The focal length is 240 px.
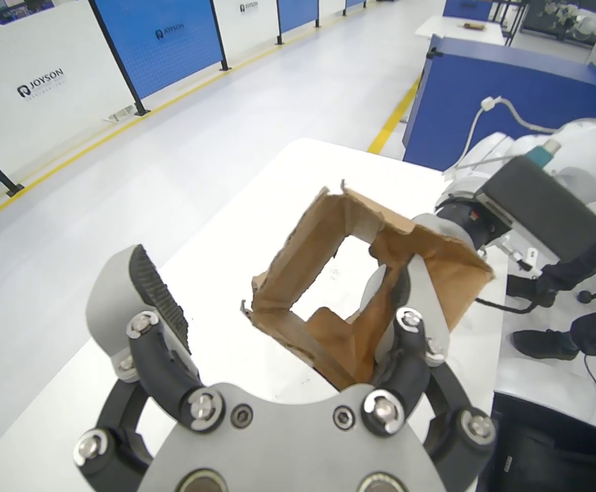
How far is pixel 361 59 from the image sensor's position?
3.079 meters

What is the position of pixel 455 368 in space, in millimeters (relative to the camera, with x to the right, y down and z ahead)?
(232, 180, 348)

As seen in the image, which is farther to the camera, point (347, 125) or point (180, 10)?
point (180, 10)

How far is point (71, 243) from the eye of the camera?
140.2 centimetres

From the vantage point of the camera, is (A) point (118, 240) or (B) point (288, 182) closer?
(B) point (288, 182)

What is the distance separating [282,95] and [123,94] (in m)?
1.595

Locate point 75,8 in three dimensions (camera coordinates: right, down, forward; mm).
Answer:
(-1791, -1919, 1643)

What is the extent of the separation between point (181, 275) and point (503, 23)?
17.833ft

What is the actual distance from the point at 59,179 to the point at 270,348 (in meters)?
2.511

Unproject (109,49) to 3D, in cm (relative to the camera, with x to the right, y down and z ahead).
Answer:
(-170.0, -178.4, 197.8)

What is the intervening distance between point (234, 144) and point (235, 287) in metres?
1.862

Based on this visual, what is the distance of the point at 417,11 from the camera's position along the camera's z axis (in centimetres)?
478.0

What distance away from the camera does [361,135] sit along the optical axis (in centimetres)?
198.8

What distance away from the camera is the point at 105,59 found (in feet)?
6.521

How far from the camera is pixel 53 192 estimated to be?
1.724 m

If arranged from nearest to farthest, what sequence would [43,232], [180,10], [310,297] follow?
1. [310,297]
2. [43,232]
3. [180,10]

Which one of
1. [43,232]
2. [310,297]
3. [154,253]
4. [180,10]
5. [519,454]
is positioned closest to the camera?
[310,297]

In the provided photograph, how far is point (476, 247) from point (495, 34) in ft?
7.618

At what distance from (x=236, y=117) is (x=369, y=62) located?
1980 mm

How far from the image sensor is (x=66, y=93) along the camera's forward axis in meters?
1.847

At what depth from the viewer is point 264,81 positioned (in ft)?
9.165

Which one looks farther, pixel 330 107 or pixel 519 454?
pixel 330 107

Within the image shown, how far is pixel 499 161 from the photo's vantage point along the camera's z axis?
0.857ft
